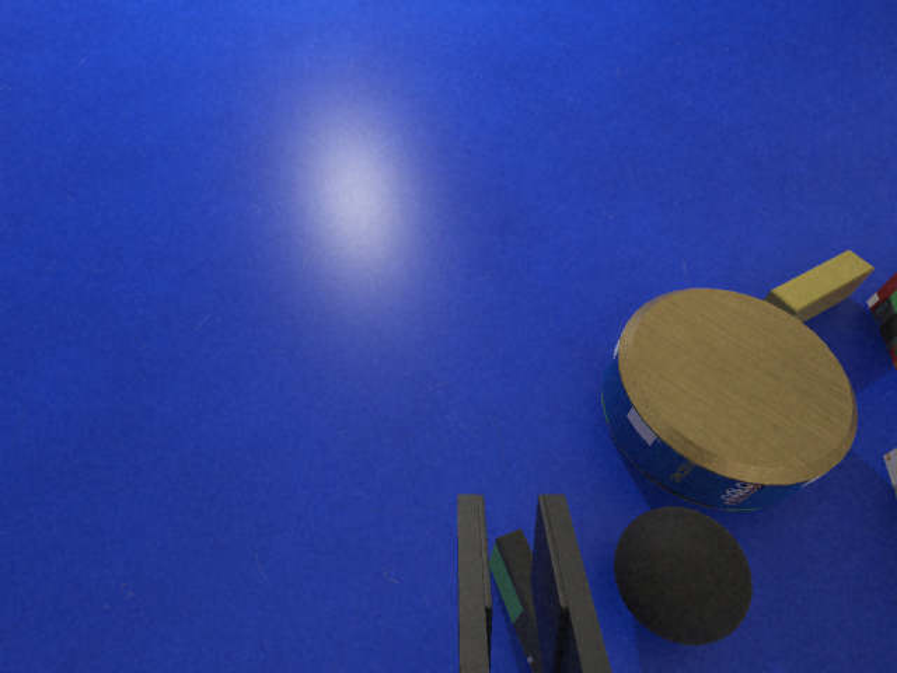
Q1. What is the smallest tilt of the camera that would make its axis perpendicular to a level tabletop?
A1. 36°

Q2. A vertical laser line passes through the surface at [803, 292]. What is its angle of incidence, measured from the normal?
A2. 0°

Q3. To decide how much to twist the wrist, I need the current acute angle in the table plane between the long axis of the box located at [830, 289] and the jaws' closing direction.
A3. 29°

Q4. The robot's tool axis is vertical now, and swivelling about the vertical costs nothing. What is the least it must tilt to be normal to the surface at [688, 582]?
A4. 25°

